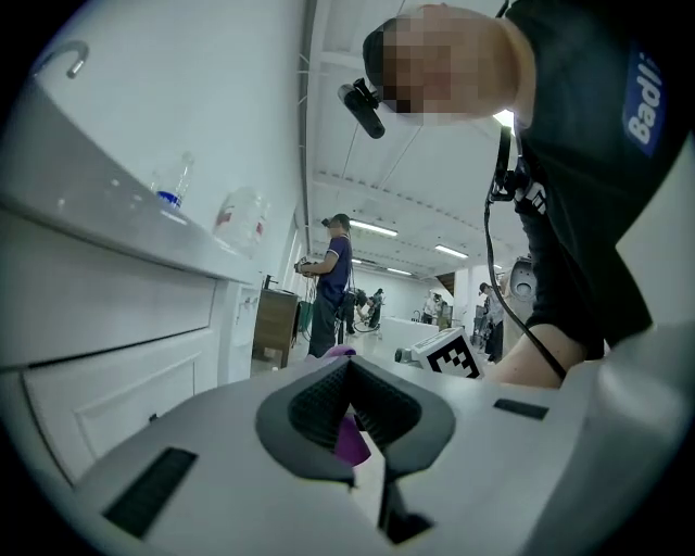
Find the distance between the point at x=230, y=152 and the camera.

The distance between the lens and the point at x=230, y=152 is 2.2 ft.

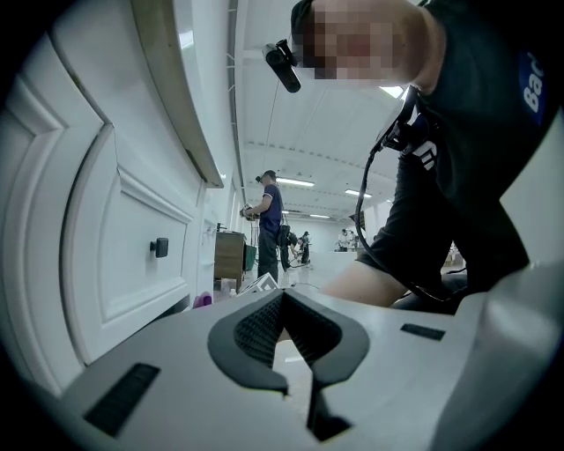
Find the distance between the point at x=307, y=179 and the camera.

The distance between the lens and the point at x=307, y=179 is 13.8 ft.

